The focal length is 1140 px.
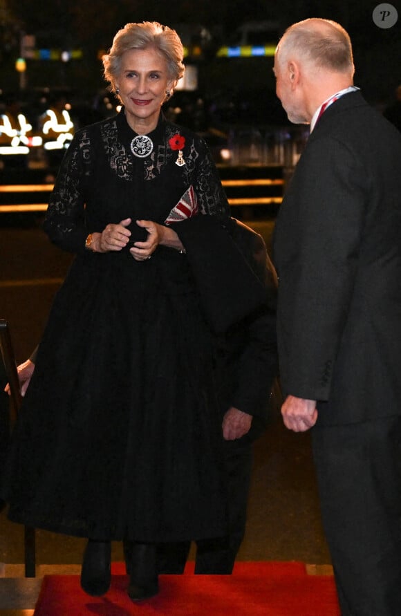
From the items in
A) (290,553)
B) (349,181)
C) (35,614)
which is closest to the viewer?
(349,181)

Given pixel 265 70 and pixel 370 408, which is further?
pixel 265 70

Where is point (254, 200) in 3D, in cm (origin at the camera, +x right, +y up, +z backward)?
(75, 149, -1565)

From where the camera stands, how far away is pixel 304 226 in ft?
8.94

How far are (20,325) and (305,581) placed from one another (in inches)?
208

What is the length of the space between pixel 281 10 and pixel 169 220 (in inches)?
665

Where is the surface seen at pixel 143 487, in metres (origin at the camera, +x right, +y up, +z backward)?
(-0.16, -0.51, -3.23)

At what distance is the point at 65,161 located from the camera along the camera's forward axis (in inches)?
131

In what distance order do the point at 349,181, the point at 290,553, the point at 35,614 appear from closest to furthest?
the point at 349,181
the point at 35,614
the point at 290,553

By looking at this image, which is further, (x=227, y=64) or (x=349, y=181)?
(x=227, y=64)

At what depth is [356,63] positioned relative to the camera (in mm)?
17938

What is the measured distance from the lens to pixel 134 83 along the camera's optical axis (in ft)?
10.8

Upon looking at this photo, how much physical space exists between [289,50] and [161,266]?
0.82 meters

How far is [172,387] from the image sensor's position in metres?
3.27

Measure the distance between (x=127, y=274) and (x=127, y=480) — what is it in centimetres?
59

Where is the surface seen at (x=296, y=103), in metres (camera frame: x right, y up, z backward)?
(0.24, 0.51, -2.83)

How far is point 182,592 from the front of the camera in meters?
3.36

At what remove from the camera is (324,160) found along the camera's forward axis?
106 inches

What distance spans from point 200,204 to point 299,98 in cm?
67

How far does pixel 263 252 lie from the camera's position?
3609 mm

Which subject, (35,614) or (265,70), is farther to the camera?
(265,70)

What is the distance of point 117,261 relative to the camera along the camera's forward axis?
3318mm
